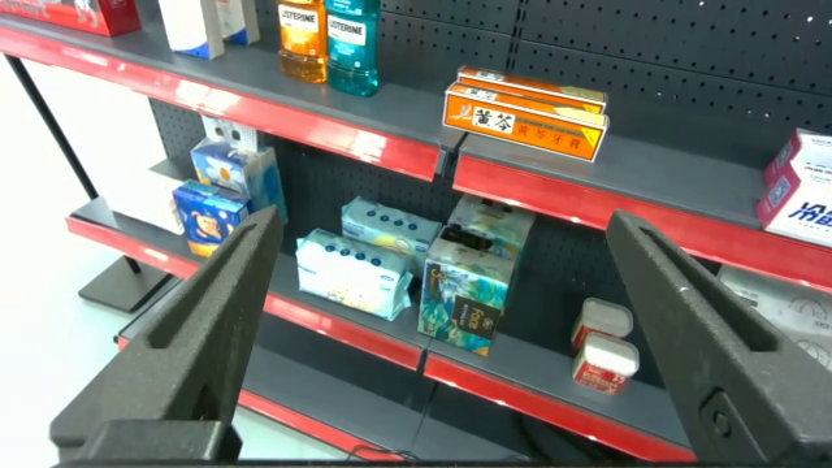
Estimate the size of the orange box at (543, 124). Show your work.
Actual size ≈ 18.2 cm
Endpoints: (446, 101), (602, 139)
Size in the image = sqrt((602 - 446)^2 + (139 - 101)^2) = 161 px
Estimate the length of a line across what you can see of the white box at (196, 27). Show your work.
Actual size ≈ 7.7 cm
Endpoints: (167, 33), (219, 23)
Size in the image = sqrt((219 - 167)^2 + (33 - 23)^2) = 53 px
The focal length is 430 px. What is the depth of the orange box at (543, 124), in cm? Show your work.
Distance = focal length * actual size / size in the image = 430 * 18.2 / 161 = 48.6 cm
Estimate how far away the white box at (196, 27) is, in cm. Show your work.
Distance = focal length * actual size / size in the image = 430 * 7.7 / 53 = 62.5 cm
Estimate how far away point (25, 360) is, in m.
1.14
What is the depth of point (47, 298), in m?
1.30
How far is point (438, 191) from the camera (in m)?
0.86
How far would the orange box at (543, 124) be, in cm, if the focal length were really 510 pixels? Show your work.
Distance = focal length * actual size / size in the image = 510 * 18.2 / 161 = 57.7 cm
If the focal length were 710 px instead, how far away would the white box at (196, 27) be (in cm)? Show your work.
Distance = focal length * actual size / size in the image = 710 * 7.7 / 53 = 103.2 cm
